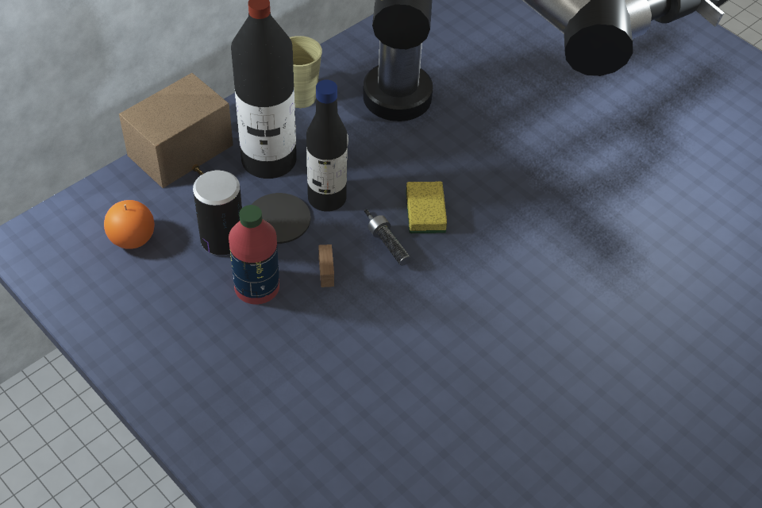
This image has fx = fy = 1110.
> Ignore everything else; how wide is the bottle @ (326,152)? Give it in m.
0.06 meters
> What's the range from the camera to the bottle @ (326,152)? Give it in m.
1.61 meters
